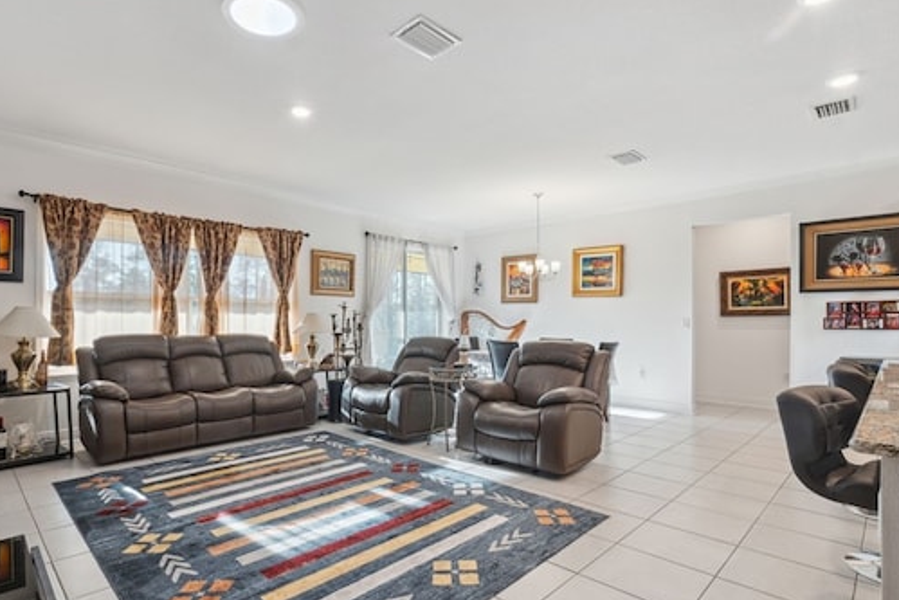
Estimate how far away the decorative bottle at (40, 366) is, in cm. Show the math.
Edges: (40, 350), (40, 388)
Actual size: about 32.9 cm
Apparent size = 388 - 350 = 38 px
Focal length: about 500 px
Depth = focal length * actual size / apparent size = 500 * 32.9 / 38 = 432.9 cm
